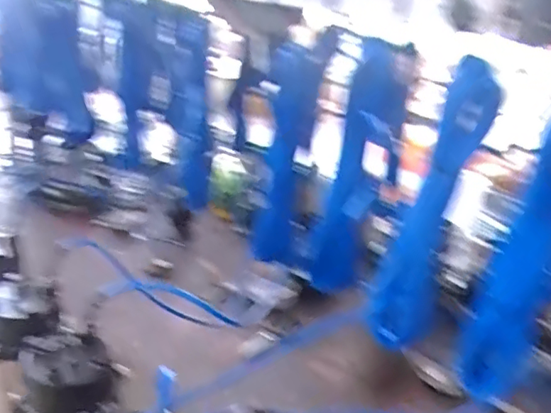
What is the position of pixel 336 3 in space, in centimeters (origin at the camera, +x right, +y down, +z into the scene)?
(11.3, -37.7, 106.1)

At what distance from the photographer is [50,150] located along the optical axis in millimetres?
1422

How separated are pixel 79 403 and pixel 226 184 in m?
1.083

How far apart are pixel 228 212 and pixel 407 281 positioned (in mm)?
990

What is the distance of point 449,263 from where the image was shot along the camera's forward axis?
0.704 m

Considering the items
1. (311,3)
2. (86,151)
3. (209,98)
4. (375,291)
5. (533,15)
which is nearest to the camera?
(533,15)

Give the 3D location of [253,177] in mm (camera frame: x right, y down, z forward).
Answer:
(-67, -86, 1692)

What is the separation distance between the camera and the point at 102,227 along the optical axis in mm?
1503

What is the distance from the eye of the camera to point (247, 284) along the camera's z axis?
1334 mm

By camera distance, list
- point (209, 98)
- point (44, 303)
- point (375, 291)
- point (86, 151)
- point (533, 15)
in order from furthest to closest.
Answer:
1. point (86, 151)
2. point (209, 98)
3. point (44, 303)
4. point (375, 291)
5. point (533, 15)

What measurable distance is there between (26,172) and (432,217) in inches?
45.37

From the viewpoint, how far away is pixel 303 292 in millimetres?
1315

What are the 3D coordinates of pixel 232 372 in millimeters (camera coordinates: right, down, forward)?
(-75, 290, 990)

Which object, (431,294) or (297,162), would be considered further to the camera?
(297,162)

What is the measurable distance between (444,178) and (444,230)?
0.065 meters

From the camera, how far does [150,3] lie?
4.485ft

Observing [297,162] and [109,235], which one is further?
[109,235]

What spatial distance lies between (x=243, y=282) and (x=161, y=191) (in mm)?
493

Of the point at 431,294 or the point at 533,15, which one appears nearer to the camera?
the point at 533,15

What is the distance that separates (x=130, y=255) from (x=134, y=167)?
0.930ft

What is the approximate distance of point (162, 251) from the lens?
1.514m

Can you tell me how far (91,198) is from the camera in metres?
1.616

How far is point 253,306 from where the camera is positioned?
132.6cm
